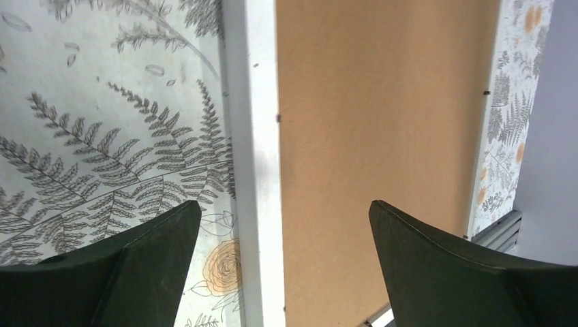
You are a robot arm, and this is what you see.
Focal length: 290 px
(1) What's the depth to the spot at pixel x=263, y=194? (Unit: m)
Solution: 0.173 meters
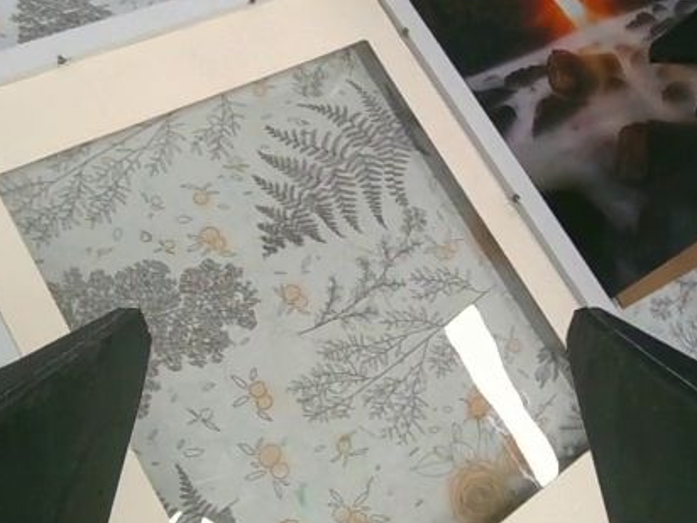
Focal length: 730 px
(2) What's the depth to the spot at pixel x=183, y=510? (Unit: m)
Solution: 0.386 meters
